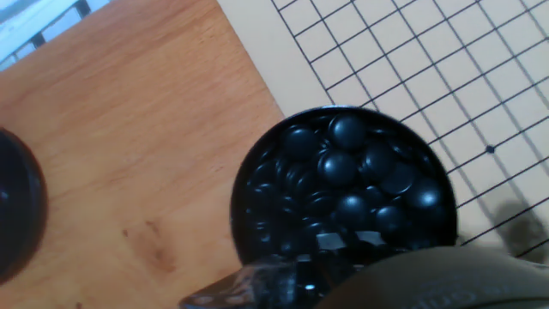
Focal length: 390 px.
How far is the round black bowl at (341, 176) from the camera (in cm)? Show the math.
True size ≈ 12.4 cm
Opposite edges: (233, 185), (449, 184)
Apparent size = √((449 - 233)² + (185 - 184)²) = 216 px
Distance = focal length · true size / apparent size = 390 · 12.4 / 216 = 22.4 cm
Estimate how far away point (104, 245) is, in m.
0.292
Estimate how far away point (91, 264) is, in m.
0.292
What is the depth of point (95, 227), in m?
0.294
